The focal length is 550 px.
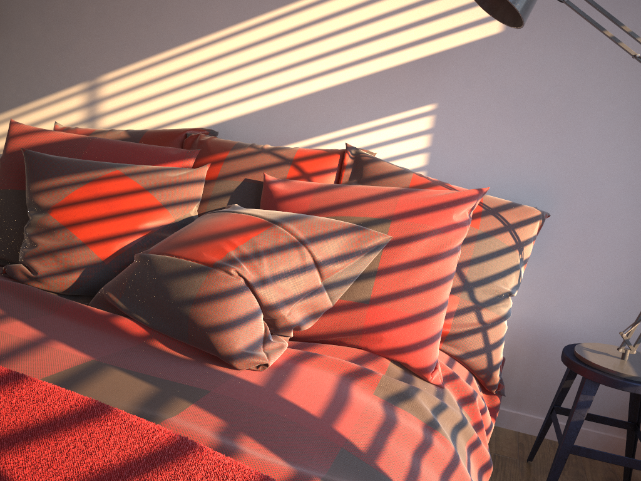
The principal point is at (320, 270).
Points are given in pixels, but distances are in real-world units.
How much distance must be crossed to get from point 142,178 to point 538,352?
1.60 m

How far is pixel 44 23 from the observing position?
8.48 ft

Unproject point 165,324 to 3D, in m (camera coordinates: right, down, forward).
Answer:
(-0.37, 0.13, 1.33)

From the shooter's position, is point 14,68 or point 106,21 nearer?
point 106,21

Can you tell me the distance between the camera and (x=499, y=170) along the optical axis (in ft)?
6.83

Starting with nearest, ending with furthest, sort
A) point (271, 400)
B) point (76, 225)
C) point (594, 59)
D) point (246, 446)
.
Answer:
point (246, 446) → point (271, 400) → point (76, 225) → point (594, 59)

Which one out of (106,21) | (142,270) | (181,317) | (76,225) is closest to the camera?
(181,317)

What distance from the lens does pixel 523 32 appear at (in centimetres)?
198

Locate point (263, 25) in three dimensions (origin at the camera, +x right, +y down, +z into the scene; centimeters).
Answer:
(-23, -100, 227)

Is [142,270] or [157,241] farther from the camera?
[157,241]

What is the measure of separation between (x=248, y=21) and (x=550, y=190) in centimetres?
138

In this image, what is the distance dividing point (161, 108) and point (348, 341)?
1.56 m

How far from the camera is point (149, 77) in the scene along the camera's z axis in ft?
8.09

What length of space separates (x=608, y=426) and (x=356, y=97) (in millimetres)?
1607

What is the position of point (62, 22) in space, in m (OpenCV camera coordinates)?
(-1.19, -1.15, 2.56)

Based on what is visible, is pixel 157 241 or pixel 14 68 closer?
pixel 157 241

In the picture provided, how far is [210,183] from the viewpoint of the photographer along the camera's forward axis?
2018 mm

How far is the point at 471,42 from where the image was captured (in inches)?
80.1

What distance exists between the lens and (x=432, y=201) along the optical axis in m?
1.62

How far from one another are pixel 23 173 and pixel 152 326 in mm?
991

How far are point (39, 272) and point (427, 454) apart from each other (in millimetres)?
1182

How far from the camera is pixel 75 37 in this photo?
8.35ft

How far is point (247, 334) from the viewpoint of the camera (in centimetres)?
126
